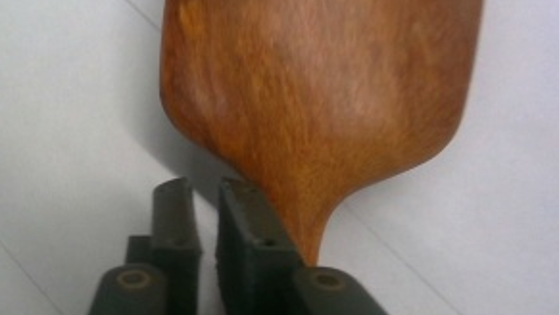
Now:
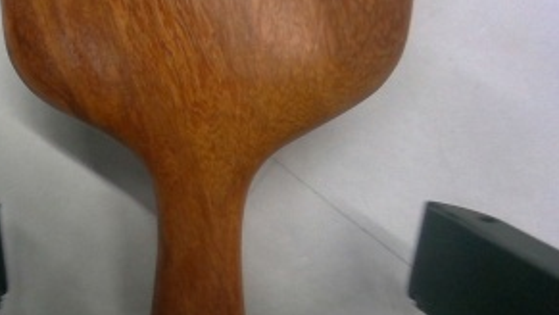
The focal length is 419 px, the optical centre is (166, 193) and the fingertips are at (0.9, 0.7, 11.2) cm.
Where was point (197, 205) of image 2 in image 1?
[292, 225]
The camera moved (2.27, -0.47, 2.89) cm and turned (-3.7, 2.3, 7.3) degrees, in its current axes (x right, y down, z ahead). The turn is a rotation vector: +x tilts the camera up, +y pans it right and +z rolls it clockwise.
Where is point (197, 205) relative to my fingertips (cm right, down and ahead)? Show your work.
Same point in image 1: (292, 225)
Lens distortion: small
Without the rotation = (292, 225) rotated by (3.7, -2.3, -7.3) degrees = (275, 183)
Shift in x = 275 - 197 = 78 px
Pixels from centre = 275 - 166 = 109 px
Depth = (focal length · move right - pixels from centre · move ahead) / shift = (419 · 2.27 - 109 · 2.89) / 78 = (951.13 - 315.01) / 78 = 636.12 / 78 = 8.2 cm
Right of the camera = (x - centre x) · depth / focal length = (197 - 166) · 8.2 / 419 = 0.6 cm
Down from the camera = (y - centre y) · depth / focal length = (205 - 193) · 8.2 / 419 = 0.2 cm
From the fingertips = (right, down, depth) - fingertips = (0.6, 0.2, 8.2) - (0.9, 0.7, 11.2) = (-0.3, -0.5, -3.0) cm
Is that point where the fingertips would close? maybe
